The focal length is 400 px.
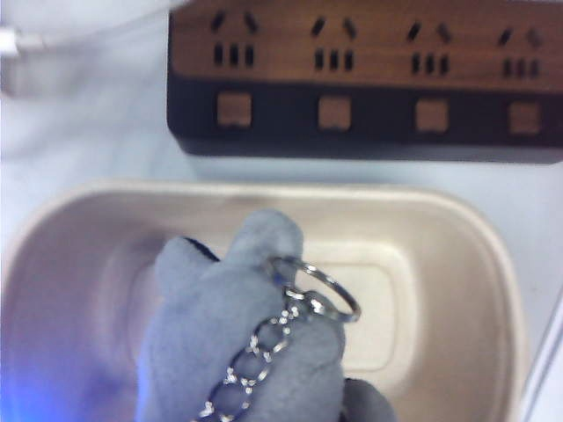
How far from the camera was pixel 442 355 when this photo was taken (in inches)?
7.12

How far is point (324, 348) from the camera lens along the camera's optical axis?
0.267 ft

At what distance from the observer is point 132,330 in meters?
0.183

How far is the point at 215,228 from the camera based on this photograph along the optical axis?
0.180 m

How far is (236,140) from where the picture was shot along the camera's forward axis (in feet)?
0.548

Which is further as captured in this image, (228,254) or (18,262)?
(18,262)

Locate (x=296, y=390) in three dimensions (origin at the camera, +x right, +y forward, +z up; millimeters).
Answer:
(2, 76, -34)

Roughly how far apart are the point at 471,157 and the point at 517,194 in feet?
0.118

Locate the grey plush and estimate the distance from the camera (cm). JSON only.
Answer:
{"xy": [242, 338], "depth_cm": 8.1}

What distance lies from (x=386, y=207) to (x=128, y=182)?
0.320ft

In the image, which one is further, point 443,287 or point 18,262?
point 443,287

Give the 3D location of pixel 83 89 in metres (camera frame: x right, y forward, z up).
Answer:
(-0.096, 0.191, 0.057)

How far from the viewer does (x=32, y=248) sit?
14.0 centimetres

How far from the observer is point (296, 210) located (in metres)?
0.164

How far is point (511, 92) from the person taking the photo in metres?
0.179

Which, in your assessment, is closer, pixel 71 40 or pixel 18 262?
pixel 18 262

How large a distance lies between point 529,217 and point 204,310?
0.615ft

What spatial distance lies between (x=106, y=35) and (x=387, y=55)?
13.4 centimetres
